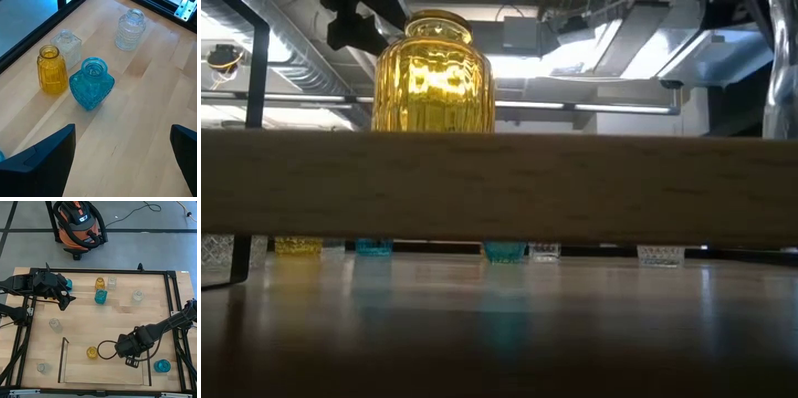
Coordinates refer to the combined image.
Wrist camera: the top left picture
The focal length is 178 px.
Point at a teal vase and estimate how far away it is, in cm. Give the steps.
Position in the image: (91, 85)
Edge pixels: (78, 70), (106, 95)
Apparent size = √((106 - 78)² + (95 - 70)²) = 38 px
True size ≈ 7.6 cm
Depth = focal length · true size / apparent size = 178 · 7.6 / 38 = 35.6 cm
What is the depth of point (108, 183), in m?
0.35
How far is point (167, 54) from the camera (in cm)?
54.4
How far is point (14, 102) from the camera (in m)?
0.39
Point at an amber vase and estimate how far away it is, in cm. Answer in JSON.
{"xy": [52, 69], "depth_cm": 35.1}
